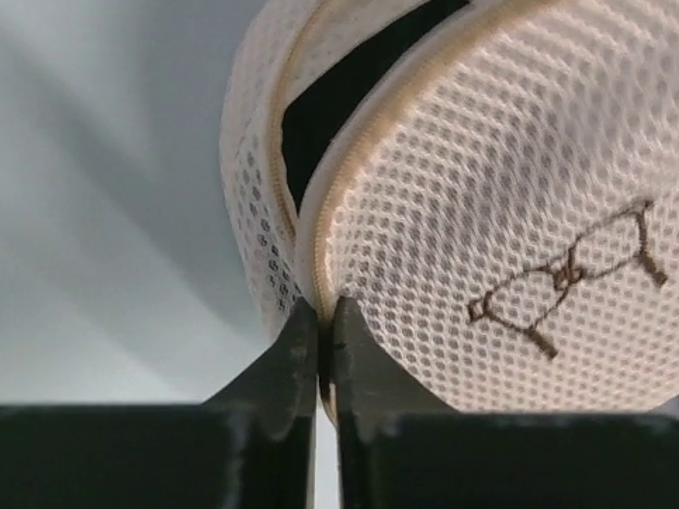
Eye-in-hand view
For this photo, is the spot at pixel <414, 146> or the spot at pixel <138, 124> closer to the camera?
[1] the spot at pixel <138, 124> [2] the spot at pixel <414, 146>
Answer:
2
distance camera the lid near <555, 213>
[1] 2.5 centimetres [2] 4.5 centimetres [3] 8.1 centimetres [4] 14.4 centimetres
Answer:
4
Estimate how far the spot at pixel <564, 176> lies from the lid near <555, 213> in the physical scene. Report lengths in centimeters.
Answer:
1.0 centimetres.
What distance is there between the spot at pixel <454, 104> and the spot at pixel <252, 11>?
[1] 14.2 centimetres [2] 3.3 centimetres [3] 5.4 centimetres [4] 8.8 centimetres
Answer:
4
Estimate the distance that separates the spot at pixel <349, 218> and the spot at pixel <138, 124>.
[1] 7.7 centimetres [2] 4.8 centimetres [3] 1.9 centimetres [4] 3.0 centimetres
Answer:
1
